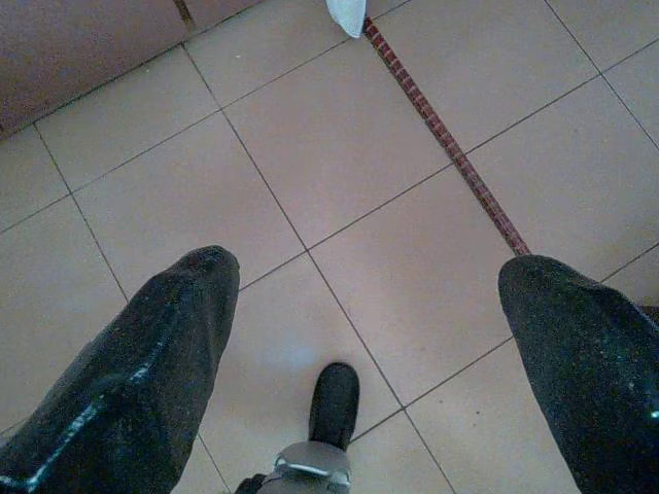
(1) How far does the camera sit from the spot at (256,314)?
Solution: 0.68 metres
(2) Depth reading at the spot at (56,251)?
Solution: 0.70 metres
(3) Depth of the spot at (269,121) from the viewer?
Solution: 0.73 metres
